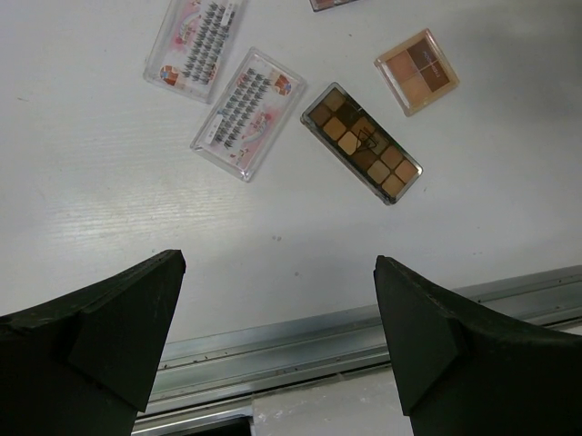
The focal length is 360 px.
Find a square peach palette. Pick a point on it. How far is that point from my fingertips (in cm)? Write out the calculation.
Where the fingertips would meet: at (276, 261), depth: about 14.9 cm
Square peach palette: at (419, 74), depth: about 37.5 cm
Ahead = object depth - fingertip depth = 37.5 - 14.9 = 22.6 cm
Right of the fingertips: about 14.2 cm
Down from the fingertips: about -17.2 cm
Straight-line distance = sqrt(ahead^2 + right^2 + down^2) = sqrt(22.6^2 + 14.2^2 + (-17.2)^2) = 31.8 cm
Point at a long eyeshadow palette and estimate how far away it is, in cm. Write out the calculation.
Pixel: (334, 118)
Edges: (316, 99), (406, 189)
Apparent size = sqrt((406 - 316)^2 + (189 - 99)^2) = 127 px
Actual size: about 13.0 cm
Distance = focal length * actual size / apparent size = 360 * 13.0 / 127 = 36.9 cm
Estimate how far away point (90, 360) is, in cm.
8.3
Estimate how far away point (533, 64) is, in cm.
39.7
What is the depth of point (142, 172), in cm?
33.5
